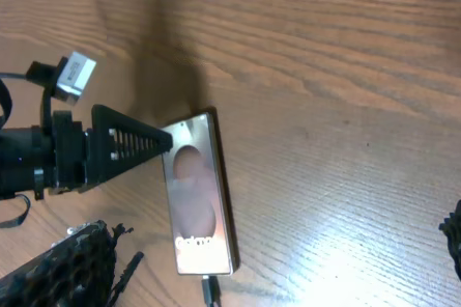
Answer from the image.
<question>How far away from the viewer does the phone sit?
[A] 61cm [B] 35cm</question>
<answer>[B]</answer>
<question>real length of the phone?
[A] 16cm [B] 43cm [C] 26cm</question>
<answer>[A]</answer>
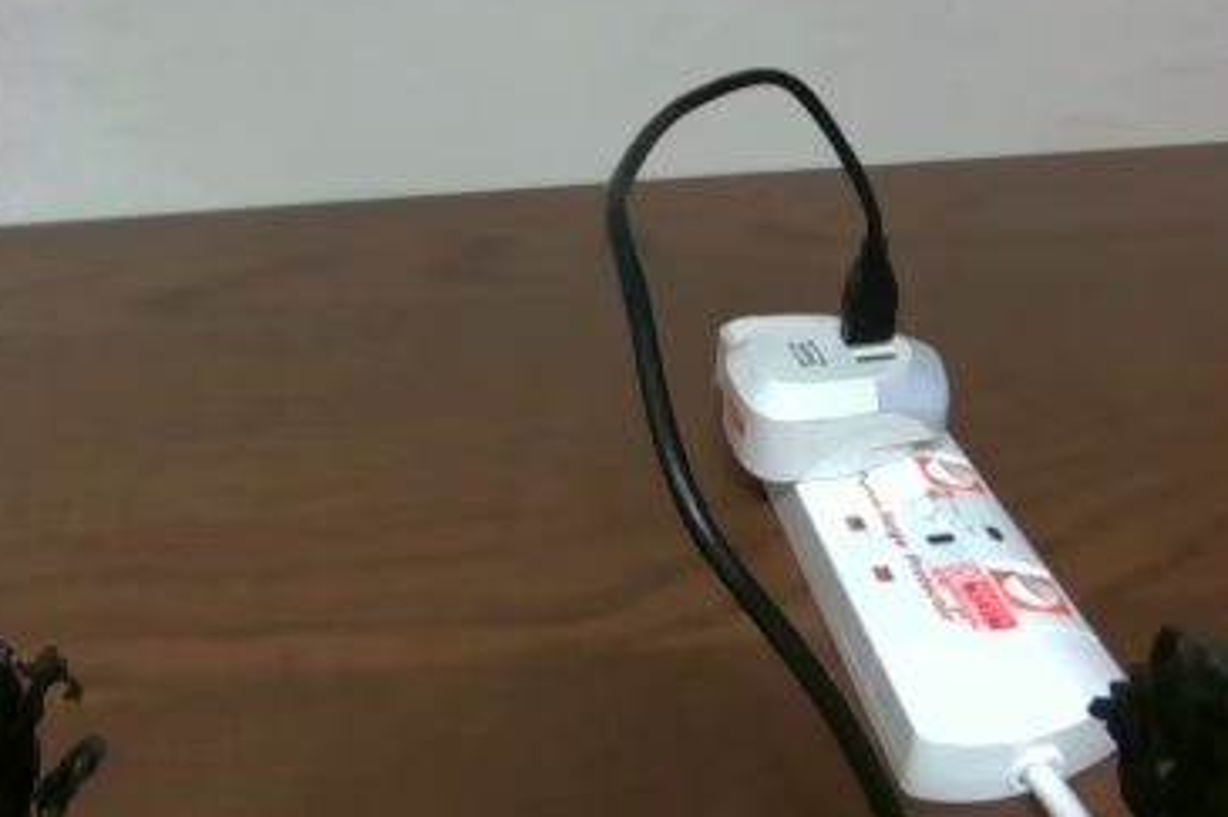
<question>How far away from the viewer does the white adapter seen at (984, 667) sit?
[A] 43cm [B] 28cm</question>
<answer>[B]</answer>
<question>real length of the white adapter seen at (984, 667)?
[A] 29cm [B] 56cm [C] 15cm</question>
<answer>[C]</answer>
